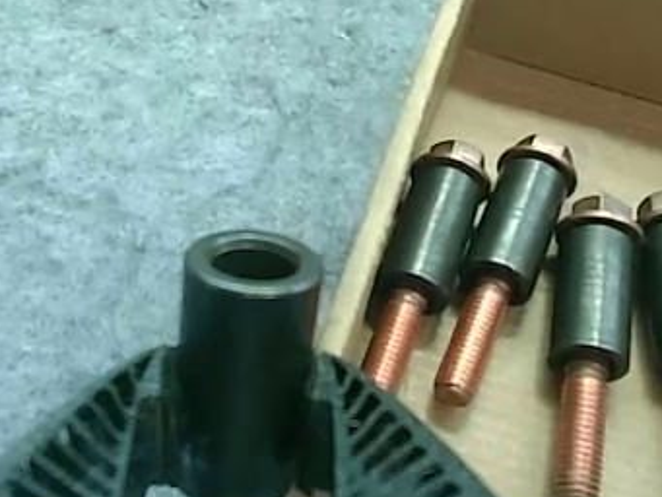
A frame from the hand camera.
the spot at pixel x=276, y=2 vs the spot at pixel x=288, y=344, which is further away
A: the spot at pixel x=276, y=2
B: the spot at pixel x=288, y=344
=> A: the spot at pixel x=276, y=2
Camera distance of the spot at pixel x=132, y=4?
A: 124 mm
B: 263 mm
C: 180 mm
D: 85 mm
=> B: 263 mm
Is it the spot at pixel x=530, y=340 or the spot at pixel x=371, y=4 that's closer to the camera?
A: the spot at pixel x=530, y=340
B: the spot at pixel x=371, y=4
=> A: the spot at pixel x=530, y=340
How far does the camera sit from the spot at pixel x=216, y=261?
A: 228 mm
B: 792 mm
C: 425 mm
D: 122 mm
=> D: 122 mm
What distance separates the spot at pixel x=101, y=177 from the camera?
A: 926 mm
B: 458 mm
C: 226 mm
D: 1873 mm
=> C: 226 mm
